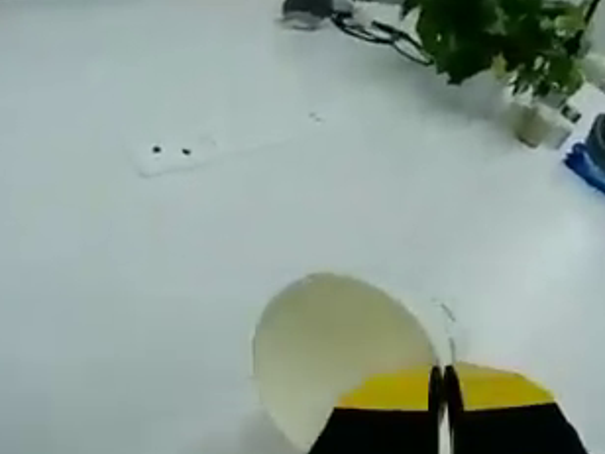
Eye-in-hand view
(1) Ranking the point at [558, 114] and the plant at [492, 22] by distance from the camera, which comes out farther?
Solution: the point at [558, 114]
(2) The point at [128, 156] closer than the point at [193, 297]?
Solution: no
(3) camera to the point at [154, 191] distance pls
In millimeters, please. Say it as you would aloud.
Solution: three hundred ninety millimetres
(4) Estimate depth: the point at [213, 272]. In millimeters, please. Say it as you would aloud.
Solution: three hundred forty-three millimetres
